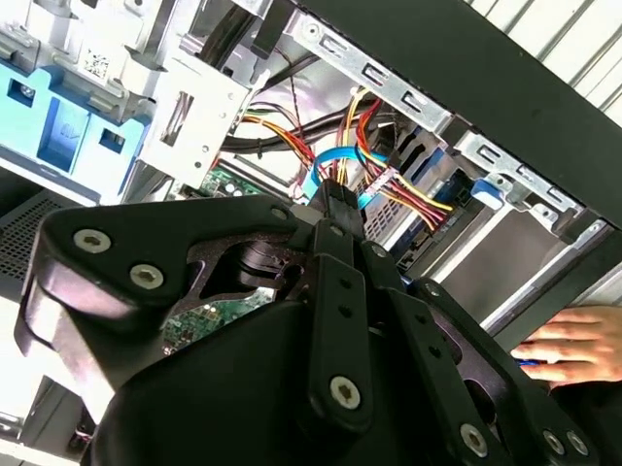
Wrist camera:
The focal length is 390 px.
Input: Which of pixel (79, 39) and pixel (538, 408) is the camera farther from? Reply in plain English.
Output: Pixel (79, 39) is farther.
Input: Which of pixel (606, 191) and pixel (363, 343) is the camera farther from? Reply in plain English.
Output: Pixel (606, 191) is farther.
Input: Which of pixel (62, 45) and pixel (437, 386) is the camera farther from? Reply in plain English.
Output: Pixel (62, 45) is farther.
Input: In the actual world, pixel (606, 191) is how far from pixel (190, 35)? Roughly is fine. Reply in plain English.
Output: Close to 8in.
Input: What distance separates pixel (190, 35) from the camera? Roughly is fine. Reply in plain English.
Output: I'd say 7in.
